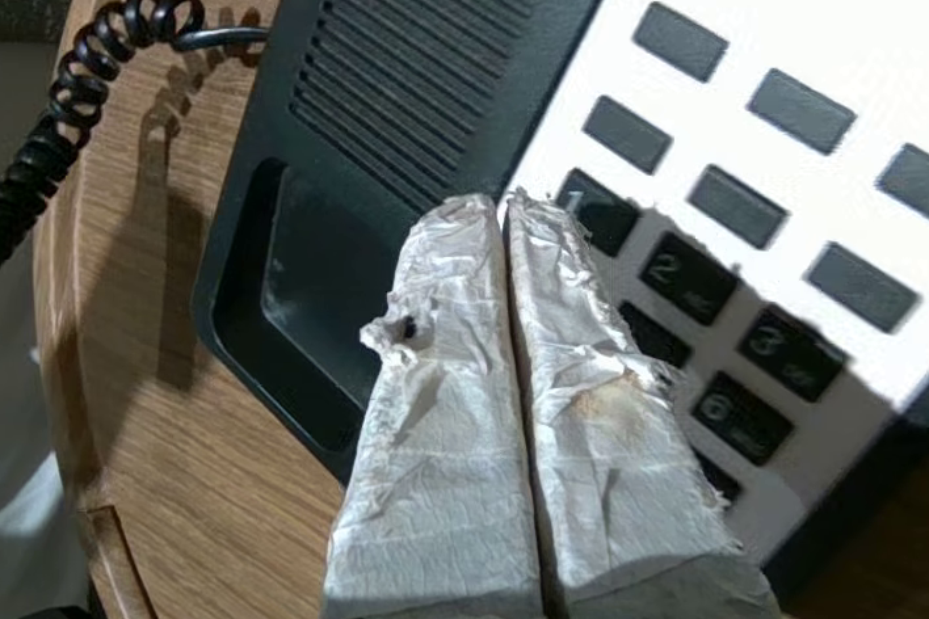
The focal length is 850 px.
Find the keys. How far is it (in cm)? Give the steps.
Pixel: (738, 205)
Endpoints: (698, 182), (774, 231)
Size in the image = sqrt((774 - 698)**2 + (231 - 182)**2) = 90 px
Real size ~ 1.4 cm
Depth = focal length * real size / size in the image = 850 * 1.4 / 90 = 13.2 cm
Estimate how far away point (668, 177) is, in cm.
13.9
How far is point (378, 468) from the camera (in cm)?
8.2
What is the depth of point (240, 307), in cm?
21.7
